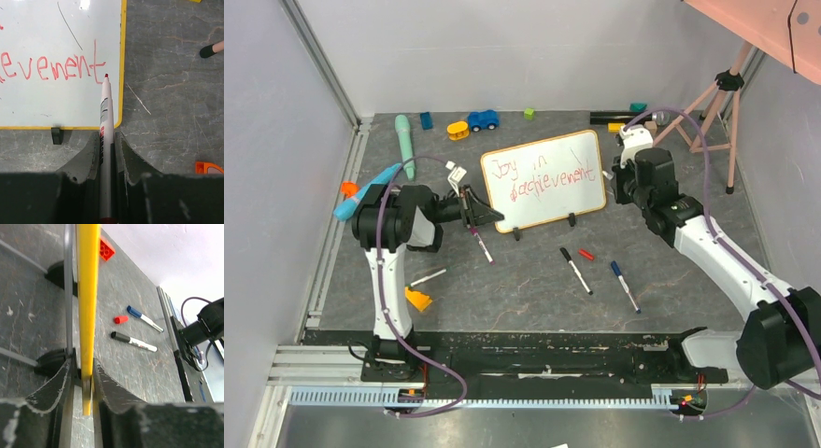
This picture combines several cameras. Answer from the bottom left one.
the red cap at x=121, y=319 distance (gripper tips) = 9 inches
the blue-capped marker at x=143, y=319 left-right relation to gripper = Right
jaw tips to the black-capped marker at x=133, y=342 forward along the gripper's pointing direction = 5 inches
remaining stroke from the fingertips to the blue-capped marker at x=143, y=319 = 9 inches
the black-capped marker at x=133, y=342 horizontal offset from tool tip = Right 3 inches
